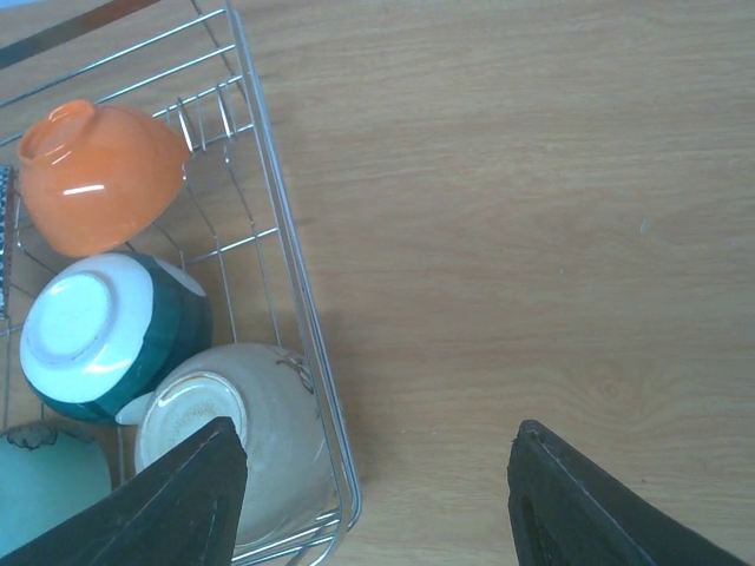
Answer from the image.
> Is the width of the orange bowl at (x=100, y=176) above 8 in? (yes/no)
no
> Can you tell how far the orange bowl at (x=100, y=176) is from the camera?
27.6 cm
